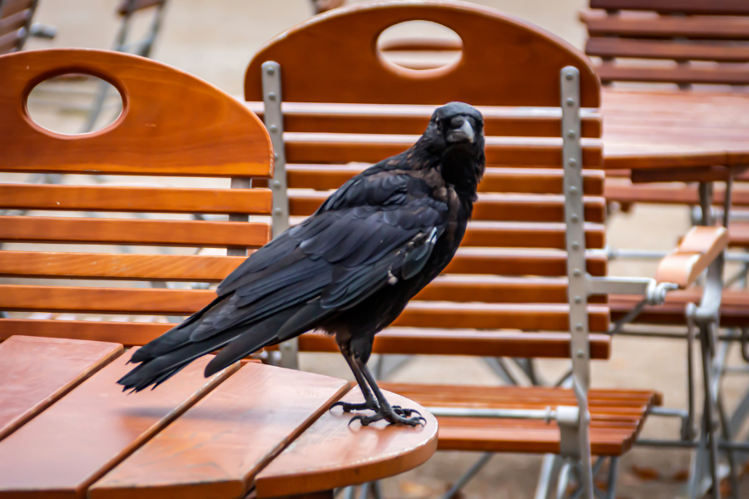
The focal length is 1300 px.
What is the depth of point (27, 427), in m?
1.09
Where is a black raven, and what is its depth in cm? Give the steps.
Position in the image: (343, 264)
Edge pixels: (126, 389), (483, 157)
Apparent size = √((483 − 126)² + (389 − 157)²) = 426 px
True size ≈ 40.0 cm
Distance from the camera = focal length × true size / apparent size = 1300 × 40.0 / 426 = 122.1 cm
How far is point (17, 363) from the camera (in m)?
1.22
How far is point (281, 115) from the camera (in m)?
1.50
